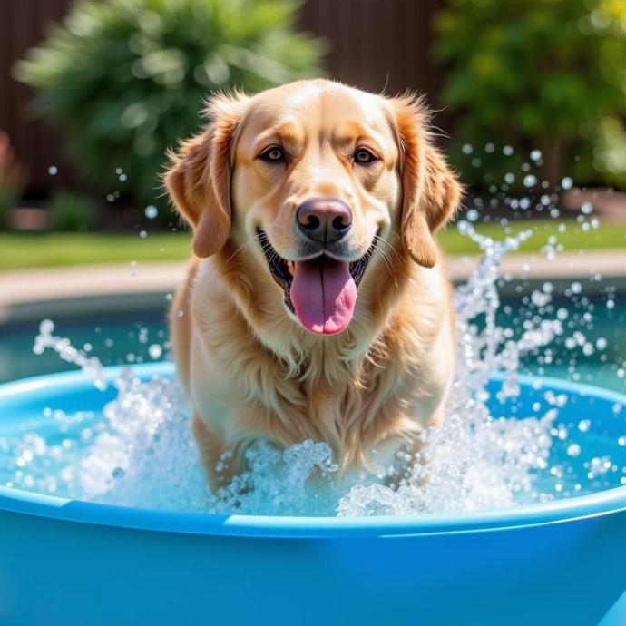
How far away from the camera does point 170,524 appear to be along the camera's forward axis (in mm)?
2804

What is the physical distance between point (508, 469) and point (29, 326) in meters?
4.32

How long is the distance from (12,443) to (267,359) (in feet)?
5.18

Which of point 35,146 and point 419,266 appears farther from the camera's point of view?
point 35,146

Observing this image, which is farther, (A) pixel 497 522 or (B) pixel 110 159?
(B) pixel 110 159

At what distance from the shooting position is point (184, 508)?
13.1ft

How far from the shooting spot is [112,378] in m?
4.92

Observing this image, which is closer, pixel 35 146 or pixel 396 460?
pixel 396 460

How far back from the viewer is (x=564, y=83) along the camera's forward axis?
12359 mm

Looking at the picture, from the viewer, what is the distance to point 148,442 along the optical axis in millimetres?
4444

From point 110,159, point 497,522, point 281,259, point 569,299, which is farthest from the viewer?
point 110,159

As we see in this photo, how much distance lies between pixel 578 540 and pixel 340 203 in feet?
3.25

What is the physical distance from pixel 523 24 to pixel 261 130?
9.60 meters

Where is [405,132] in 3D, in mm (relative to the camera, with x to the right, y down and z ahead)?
(266, -515, 3683)

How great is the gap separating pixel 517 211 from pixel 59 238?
4.42m

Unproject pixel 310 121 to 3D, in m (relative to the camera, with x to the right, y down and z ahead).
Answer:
(-0.01, -0.51, 3.43)

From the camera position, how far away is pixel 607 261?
8952 mm

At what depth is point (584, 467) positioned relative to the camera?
469 cm

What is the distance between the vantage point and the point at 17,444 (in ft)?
15.7

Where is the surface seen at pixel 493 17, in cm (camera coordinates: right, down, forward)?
(184, -300, 1312)

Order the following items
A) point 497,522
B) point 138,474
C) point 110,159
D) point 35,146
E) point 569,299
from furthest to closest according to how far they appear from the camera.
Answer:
point 35,146 → point 110,159 → point 569,299 → point 138,474 → point 497,522

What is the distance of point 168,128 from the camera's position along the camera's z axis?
37.3ft

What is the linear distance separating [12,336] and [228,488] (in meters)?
4.53
